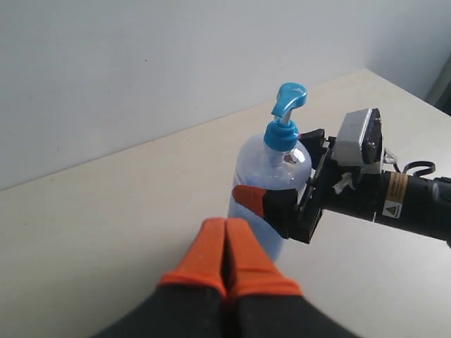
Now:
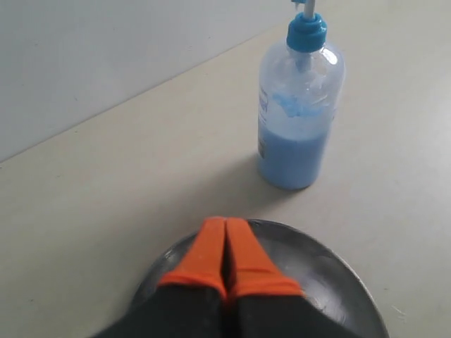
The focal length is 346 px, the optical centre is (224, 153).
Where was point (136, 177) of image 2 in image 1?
[106, 234]
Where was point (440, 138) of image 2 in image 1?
[389, 231]
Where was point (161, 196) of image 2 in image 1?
[129, 256]
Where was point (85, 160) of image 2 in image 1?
[58, 211]
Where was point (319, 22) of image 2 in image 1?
[293, 129]
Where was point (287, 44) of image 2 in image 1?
[264, 141]
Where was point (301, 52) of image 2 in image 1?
[275, 150]
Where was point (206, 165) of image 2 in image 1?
[176, 230]
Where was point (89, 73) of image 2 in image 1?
[79, 129]
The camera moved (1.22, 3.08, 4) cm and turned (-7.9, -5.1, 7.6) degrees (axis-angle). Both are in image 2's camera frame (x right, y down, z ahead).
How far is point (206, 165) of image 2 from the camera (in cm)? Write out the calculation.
Match in image 1: (176, 230)
Lens distortion: small
With the camera's turn undone = (176, 230) rotated by (7.9, 5.1, -7.6) degrees = (215, 184)
Parallax in y = 184 - 165 = 19 px
Pixels from centre = 184 - 153 = 31 px
Depth = (focal length * move down - pixels from centre * move ahead) / parallax = (346 * 3.08 - 31 * 4) / 19 = (1065.68 - 124) / 19 = 941.68 / 19 = 49.6 cm
